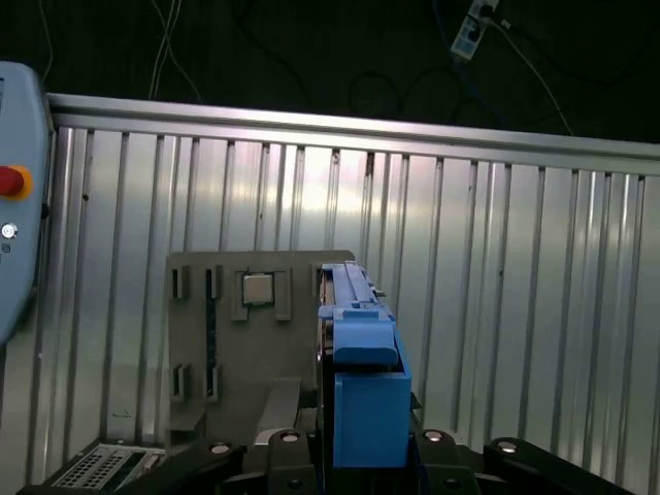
Q: Would you say the point at (x=450, y=113) sits under 1.9 meters away from the camera? Answer yes or no.
A: yes
Q: Depth to the point at (x=520, y=251), please. Roughly is fine. Tell me briefly.
A: 0.5 meters from the camera.
Q: Range to the point at (x=152, y=54)? Roughly is fine. Answer in a sentence.
A: I'd estimate 1.3 meters.
Q: Determine the distance from the point at (x=633, y=130) to the point at (x=520, y=251). Roughly is fine. Tell me briefly.
A: Looks like 1.2 meters.
Q: How far is the point at (x=450, y=113) located from the point at (x=385, y=323)? Roughly is fine. Tell me briefly.
A: Somewhere around 1.3 meters.
